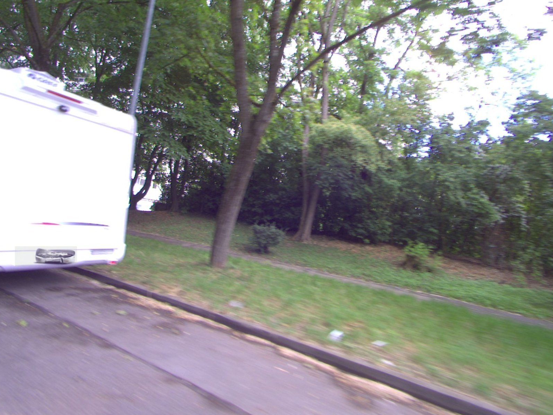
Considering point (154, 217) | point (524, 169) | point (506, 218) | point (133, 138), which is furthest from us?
point (154, 217)

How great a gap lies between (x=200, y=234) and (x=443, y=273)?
10664mm

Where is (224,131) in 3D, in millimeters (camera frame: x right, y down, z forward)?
(-2575, -3638, 17215)

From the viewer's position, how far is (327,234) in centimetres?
1709

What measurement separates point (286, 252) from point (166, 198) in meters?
15.2

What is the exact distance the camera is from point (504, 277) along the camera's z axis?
37.5ft

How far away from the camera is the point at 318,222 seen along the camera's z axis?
55.6ft

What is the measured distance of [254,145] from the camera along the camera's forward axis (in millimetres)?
7068

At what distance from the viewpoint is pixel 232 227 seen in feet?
23.7

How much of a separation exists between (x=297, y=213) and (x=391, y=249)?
483 cm

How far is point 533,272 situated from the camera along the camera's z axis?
11541mm

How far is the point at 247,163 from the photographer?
7.13 metres

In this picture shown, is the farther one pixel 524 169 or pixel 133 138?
pixel 524 169

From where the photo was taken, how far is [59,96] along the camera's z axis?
185 inches

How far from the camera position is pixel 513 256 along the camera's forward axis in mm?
11917

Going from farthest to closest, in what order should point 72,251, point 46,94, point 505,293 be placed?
point 505,293 → point 72,251 → point 46,94

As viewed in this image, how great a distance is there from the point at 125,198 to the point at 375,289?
5541mm

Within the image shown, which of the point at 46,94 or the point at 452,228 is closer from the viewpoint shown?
the point at 46,94

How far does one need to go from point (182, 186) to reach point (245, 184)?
16.6 metres

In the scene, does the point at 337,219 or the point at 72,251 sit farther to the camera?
the point at 337,219

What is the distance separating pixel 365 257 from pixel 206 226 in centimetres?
884

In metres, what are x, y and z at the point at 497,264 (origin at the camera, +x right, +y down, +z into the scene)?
(8.22, 2.05, 12.34)

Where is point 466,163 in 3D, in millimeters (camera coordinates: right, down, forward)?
(7468, -1663, 13210)
